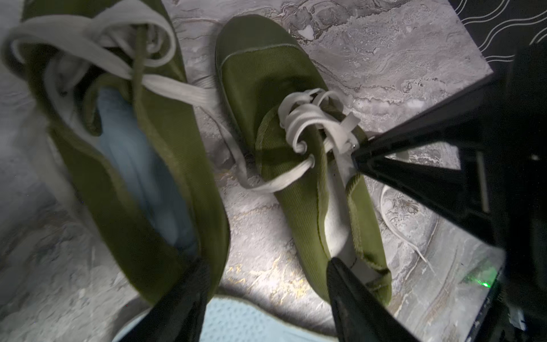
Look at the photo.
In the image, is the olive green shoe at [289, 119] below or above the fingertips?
Above

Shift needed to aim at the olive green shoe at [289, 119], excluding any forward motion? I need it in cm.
Right 1.4 cm / up 5.2 cm

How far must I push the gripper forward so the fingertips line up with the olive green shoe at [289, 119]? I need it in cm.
7.2 cm

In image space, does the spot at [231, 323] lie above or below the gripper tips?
Below

